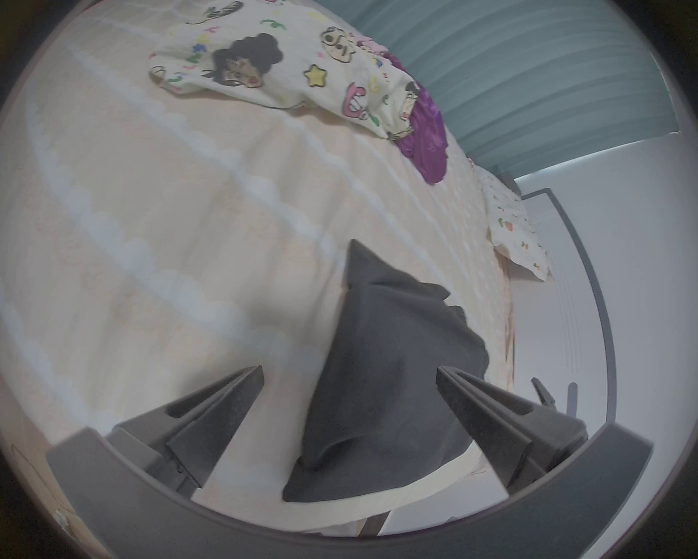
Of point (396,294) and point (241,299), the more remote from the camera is point (396,294).
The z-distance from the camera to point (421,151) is 0.26 m.
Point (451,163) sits 0.50 m from the camera.
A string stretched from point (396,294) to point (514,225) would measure 0.87 m.
